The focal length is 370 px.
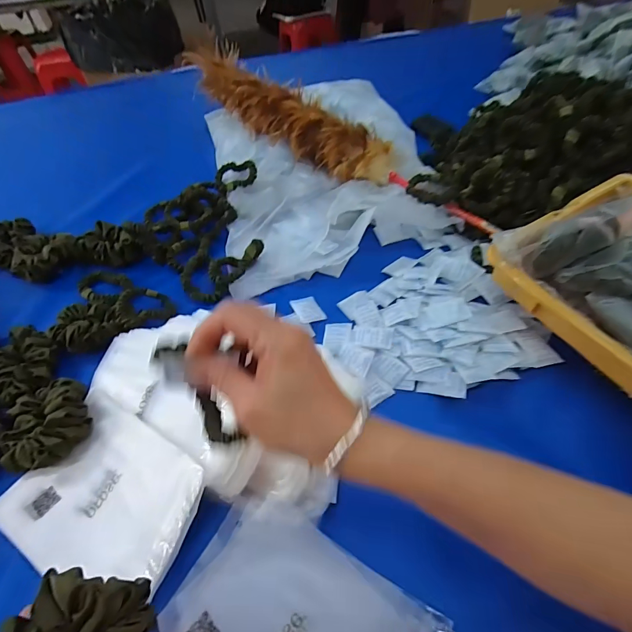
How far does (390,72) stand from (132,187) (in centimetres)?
102.4

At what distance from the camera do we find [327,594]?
288 mm

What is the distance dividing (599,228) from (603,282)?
0.056 metres

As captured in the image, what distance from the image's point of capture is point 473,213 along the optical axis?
524 mm

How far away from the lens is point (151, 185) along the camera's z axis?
1.436m

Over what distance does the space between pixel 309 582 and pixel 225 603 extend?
0.068m

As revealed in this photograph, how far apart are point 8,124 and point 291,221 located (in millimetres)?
1307

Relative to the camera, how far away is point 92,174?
4.514 feet

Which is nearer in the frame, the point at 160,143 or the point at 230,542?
the point at 230,542

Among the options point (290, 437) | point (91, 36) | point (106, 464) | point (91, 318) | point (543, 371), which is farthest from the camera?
point (91, 36)

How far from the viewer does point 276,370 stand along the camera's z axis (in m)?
0.204

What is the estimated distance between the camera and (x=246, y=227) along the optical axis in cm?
57.3

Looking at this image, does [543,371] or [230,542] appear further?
[543,371]

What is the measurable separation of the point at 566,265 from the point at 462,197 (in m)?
0.172

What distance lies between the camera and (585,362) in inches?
15.46

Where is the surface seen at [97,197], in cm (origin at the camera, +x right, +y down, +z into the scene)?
(-83.6, -45.2, 140.3)

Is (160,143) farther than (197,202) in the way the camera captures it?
Yes

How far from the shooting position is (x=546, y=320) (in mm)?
405

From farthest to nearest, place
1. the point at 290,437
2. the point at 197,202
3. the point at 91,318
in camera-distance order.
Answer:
the point at 197,202 → the point at 91,318 → the point at 290,437

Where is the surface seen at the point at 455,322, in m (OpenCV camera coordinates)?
(0.157, 0.008, 0.412)

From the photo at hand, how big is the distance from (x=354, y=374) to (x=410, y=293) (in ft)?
0.483

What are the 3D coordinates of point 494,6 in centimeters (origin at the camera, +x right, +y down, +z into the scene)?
(95.6, -166.1, 197.0)

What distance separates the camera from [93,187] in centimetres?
139.3
